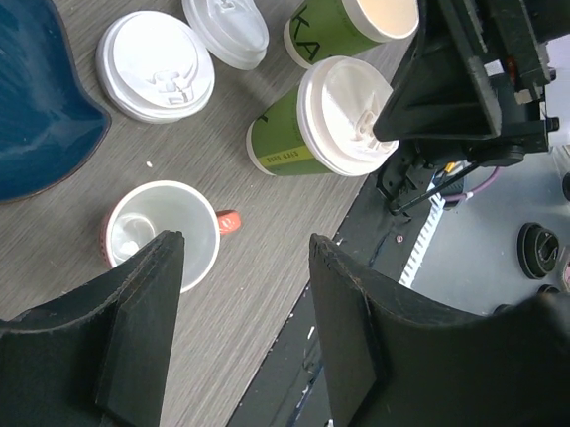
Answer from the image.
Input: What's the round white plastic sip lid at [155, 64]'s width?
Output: 0.086 m
